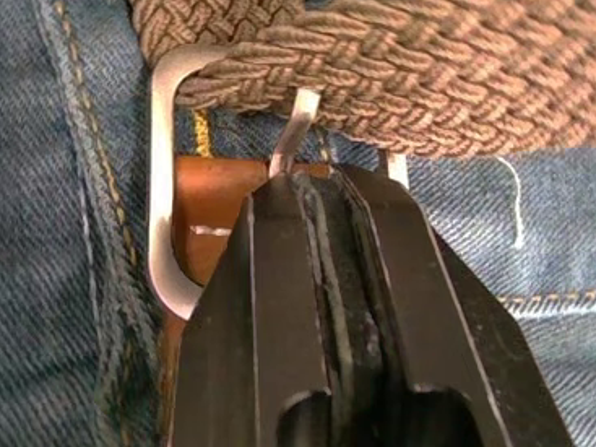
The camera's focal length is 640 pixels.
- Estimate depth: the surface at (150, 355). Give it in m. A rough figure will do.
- Around 0.09 m
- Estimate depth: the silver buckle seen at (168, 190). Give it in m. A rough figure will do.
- Around 0.09 m
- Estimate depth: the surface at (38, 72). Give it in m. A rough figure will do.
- Around 0.09 m
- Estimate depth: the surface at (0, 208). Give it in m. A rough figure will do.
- Around 0.09 m
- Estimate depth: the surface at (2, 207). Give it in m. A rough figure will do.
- Around 0.09 m
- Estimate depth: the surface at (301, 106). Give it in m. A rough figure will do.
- Around 0.09 m
